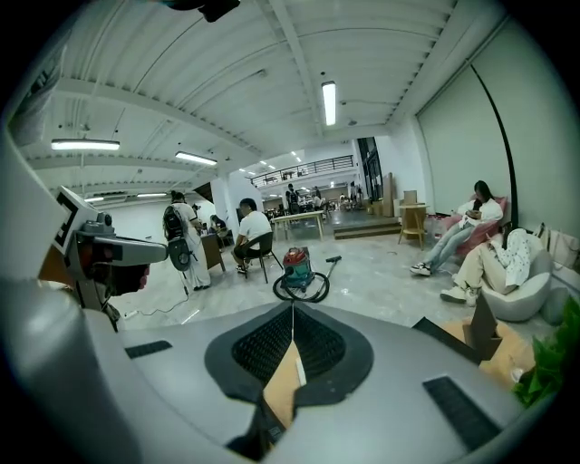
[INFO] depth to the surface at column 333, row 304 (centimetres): 121.3
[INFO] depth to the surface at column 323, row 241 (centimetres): 336.0
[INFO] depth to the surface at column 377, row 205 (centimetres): 434.3
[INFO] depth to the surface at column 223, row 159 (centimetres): 370.0
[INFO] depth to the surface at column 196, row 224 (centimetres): 184.2
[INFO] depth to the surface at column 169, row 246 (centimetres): 155.6
